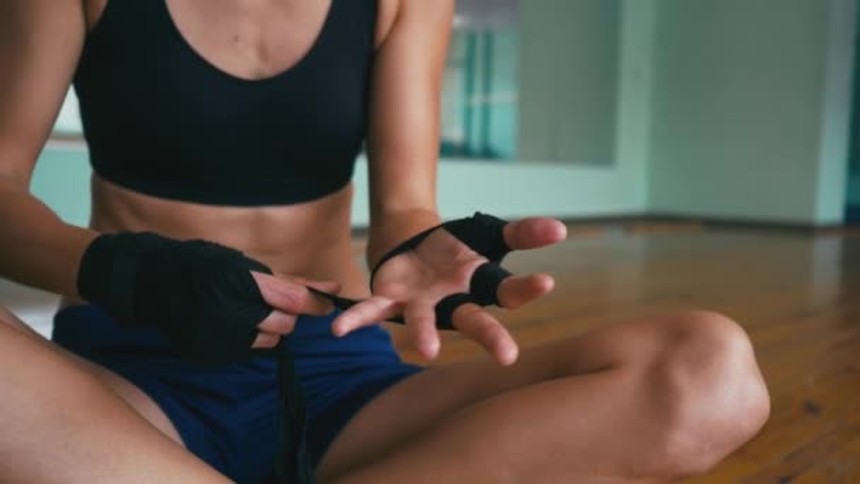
The distance from the camera to the hand wrap on right hand at (177, 292) comes out to 3.4 feet.
The photo places the spot at pixel (299, 231) at a depth of 4.6 feet.
From where the picture was taken, the spot at pixel (222, 48) is about 4.4 feet away.
The range from the camera to the spot at pixel (6, 262) is 4.0 feet.
